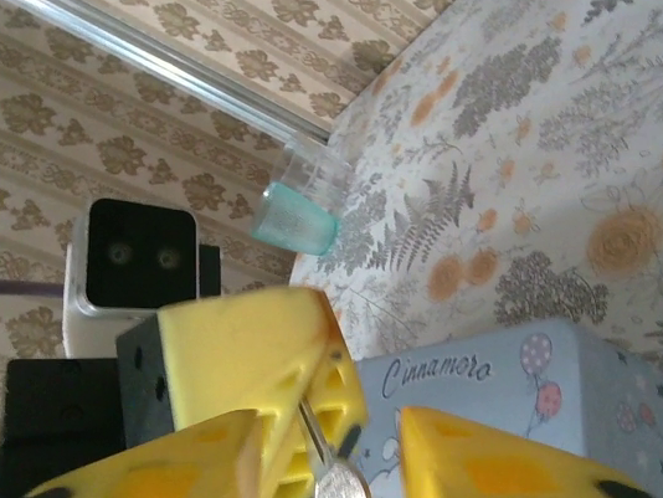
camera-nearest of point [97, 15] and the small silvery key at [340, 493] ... small silvery key at [340, 493]
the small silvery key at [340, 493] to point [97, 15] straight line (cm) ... 83.5
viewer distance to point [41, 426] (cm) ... 13.0
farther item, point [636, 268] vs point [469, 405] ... point [636, 268]
